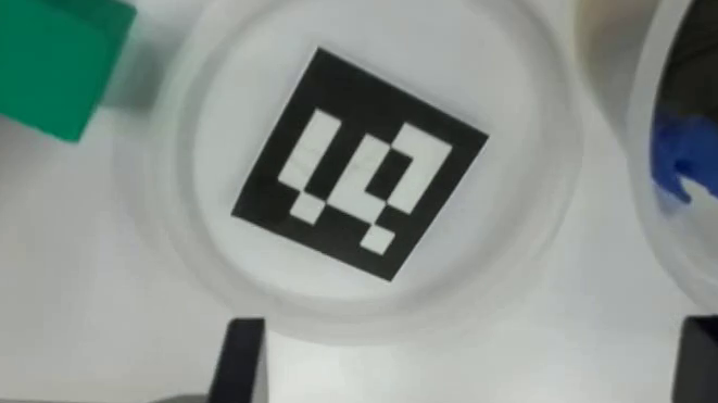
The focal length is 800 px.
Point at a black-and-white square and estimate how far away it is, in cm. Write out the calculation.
Position in the image: (367, 156)
Edges: (273, 129), (436, 214)
Apparent size = √((436 - 273)² + (214 - 129)²) = 184 px
Physical size ≈ 5.5 cm
Distance from the camera = focal length · physical size / apparent size = 800 · 5.5 / 184 = 23.9 cm
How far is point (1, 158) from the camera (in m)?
0.222
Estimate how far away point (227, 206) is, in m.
0.233
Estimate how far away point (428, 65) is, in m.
0.216
